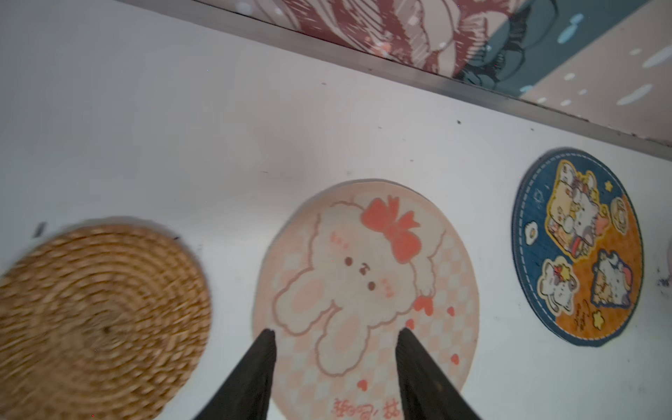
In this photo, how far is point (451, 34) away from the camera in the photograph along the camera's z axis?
0.672 ft

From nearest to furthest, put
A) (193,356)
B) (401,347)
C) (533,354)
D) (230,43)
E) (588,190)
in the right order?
1. (401,347)
2. (193,356)
3. (230,43)
4. (533,354)
5. (588,190)

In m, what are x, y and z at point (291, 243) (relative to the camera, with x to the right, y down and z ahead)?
(-0.030, 0.025, 0.165)

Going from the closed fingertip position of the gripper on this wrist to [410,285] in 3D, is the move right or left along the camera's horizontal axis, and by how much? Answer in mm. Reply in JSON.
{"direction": "right", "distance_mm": 59}

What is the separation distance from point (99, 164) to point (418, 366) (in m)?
0.195

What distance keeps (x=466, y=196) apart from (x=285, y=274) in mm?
165

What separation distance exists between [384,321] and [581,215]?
0.238m

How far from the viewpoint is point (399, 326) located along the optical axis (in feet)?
0.583

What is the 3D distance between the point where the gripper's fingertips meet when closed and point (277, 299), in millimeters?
74

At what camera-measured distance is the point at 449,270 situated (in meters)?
0.194

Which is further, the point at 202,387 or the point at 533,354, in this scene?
the point at 533,354

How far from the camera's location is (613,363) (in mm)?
231

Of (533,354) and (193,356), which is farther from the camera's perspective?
(533,354)

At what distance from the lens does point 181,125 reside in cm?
15.7

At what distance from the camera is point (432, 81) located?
235mm

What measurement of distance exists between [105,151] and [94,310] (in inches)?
3.44

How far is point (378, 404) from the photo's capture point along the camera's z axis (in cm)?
16.7

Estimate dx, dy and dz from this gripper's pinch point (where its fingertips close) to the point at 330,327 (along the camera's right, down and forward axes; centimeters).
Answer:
(-0.3, 2.9, 7.0)

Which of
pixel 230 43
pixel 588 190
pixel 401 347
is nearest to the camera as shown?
pixel 401 347

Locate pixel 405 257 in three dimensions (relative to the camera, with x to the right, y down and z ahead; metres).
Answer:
(0.055, 0.039, 0.186)

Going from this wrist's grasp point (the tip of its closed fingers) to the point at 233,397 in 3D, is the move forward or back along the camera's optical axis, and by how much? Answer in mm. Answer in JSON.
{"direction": "back", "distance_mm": 32}

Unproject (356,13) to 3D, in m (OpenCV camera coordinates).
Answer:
(0.018, -0.147, 0.193)

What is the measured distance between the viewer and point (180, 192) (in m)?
0.152

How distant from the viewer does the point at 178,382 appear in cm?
13.9

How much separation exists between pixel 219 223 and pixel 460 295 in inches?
7.56

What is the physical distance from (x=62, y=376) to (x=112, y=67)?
169mm

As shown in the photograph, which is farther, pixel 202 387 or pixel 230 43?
pixel 230 43
